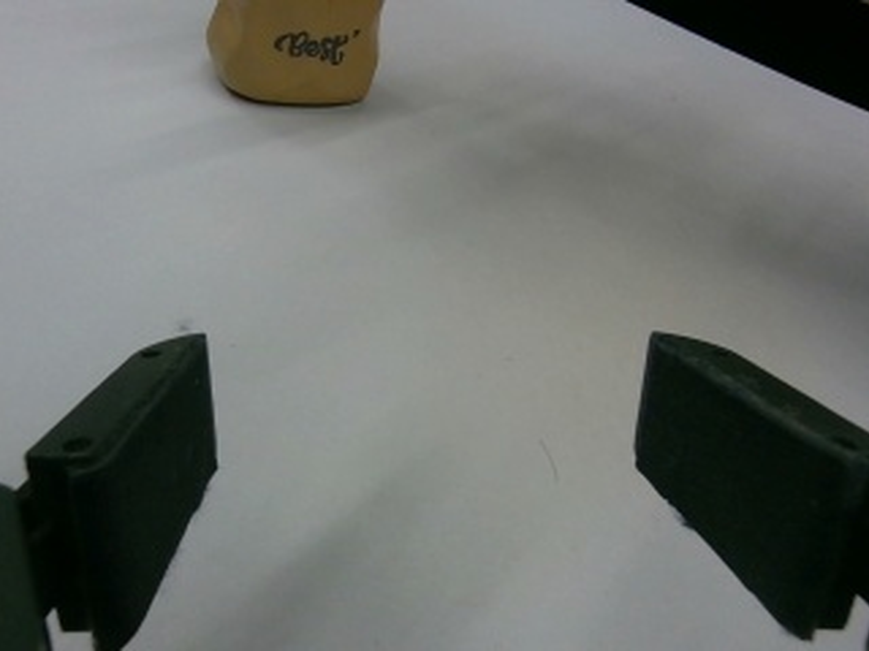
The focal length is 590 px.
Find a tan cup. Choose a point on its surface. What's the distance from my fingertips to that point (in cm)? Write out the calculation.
Where the fingertips would meet: at (433, 359), depth ≈ 11.2 cm
Tan cup: at (294, 50), depth ≈ 26.6 cm
Ahead = object depth − fingertip depth = 26.6 − 11.2 = 15.4 cm
Right of the fingertips ≈ -4.8 cm
Down from the fingertips ≈ -13.1 cm
Straight-line distance = √(ahead² + right² + down²) = √(15.4² + (-4.8)² + (-13.1)²) = 20.8 cm
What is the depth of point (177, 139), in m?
0.254
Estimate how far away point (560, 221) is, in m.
0.269
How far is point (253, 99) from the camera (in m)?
0.283
